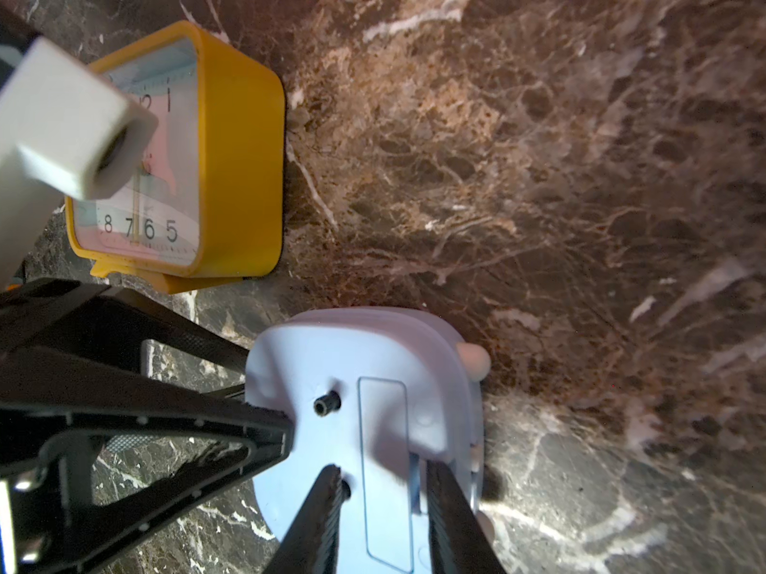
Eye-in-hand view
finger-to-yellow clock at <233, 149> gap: 13.4 centimeters
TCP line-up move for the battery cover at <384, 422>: right by 0.0 centimeters, then up by 1.0 centimeters
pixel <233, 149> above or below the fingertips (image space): above
